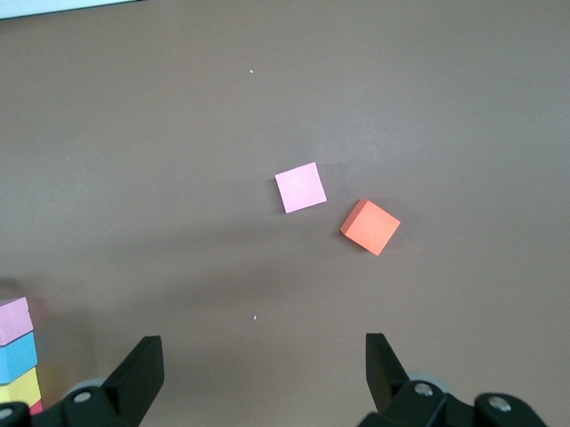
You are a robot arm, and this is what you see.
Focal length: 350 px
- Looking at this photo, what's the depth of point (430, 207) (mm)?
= 565
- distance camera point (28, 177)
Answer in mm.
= 582
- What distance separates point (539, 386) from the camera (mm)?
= 583
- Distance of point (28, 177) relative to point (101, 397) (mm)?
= 626
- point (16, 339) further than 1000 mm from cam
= No.
